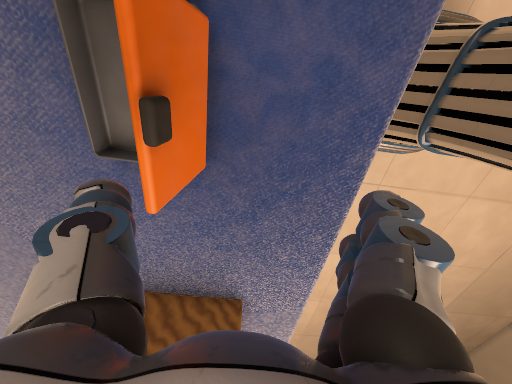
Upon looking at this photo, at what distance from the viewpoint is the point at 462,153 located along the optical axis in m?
0.50

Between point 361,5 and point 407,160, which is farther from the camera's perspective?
point 407,160

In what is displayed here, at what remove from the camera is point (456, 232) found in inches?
55.85

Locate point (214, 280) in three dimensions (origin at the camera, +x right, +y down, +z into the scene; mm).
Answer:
(-106, 226, 513)

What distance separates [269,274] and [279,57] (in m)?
0.45

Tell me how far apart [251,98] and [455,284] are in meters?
2.39

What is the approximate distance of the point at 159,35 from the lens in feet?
0.49

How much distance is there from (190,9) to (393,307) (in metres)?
0.25

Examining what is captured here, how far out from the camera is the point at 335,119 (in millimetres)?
318

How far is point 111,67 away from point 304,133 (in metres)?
0.29

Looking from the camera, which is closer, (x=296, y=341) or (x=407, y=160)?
(x=407, y=160)

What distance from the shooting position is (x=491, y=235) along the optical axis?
1.43m

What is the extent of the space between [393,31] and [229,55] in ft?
0.72

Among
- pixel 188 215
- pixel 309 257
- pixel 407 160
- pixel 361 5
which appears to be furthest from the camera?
pixel 407 160

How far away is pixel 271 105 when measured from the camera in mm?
308

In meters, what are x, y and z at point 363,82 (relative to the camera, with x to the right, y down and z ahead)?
(0.156, -0.159, 0.293)

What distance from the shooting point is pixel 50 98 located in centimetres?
30.2

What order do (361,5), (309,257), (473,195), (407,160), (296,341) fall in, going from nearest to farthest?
(361,5)
(309,257)
(407,160)
(473,195)
(296,341)

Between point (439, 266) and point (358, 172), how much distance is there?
0.34 m

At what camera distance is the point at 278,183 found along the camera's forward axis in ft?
1.23

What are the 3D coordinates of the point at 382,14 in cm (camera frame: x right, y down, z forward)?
(16.0, -22.5, 25.5)

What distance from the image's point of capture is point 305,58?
27.8 centimetres

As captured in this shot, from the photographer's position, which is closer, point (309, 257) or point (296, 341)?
point (309, 257)
